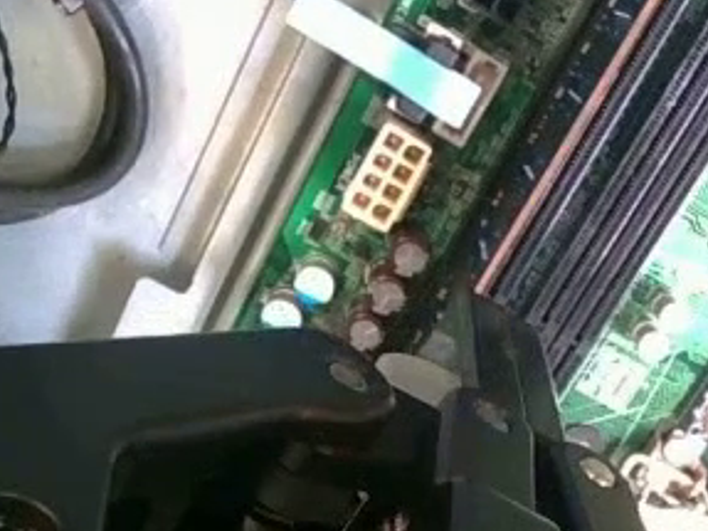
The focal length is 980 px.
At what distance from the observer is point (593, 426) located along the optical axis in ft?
0.688

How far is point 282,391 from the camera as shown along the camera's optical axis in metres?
0.103

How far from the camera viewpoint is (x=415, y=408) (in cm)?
12.2

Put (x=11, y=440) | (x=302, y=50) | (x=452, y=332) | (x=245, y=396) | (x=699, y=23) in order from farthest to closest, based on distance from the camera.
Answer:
1. (x=302, y=50)
2. (x=699, y=23)
3. (x=452, y=332)
4. (x=245, y=396)
5. (x=11, y=440)

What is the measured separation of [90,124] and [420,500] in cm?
13.6

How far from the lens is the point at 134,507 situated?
0.298 ft

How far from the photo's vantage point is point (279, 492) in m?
0.106

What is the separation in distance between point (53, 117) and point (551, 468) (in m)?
0.138

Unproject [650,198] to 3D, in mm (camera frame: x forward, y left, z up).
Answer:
(189, -58, 13)

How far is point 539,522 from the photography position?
95 mm

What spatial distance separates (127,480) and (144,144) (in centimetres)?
13.4

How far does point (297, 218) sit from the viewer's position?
200mm

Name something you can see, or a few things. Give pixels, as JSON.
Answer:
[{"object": "ram", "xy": [613, 102]}]

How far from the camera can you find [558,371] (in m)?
0.200

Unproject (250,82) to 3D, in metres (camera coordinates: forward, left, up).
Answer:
(0.207, 0.020, 0.036)

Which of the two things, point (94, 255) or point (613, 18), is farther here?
point (94, 255)

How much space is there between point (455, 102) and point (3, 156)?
10.0 centimetres

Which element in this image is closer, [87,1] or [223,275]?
[87,1]
